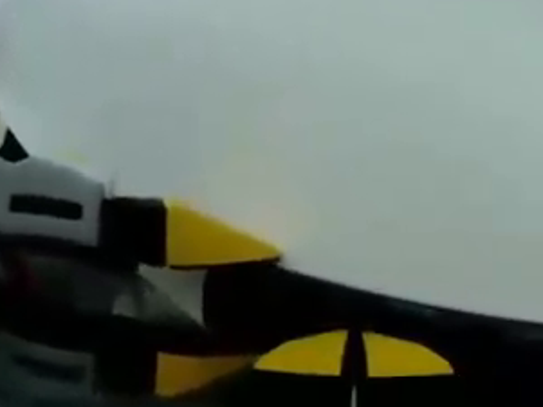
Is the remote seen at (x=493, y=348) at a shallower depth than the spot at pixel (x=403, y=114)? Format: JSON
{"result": true}
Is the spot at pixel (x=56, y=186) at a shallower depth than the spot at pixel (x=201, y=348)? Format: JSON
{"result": true}
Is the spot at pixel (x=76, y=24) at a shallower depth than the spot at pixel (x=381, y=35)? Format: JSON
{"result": false}
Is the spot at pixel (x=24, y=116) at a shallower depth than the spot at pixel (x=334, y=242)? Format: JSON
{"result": false}
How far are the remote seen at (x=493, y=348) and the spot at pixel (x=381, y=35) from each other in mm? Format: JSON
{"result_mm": 128}
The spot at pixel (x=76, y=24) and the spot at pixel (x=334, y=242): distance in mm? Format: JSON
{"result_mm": 272}
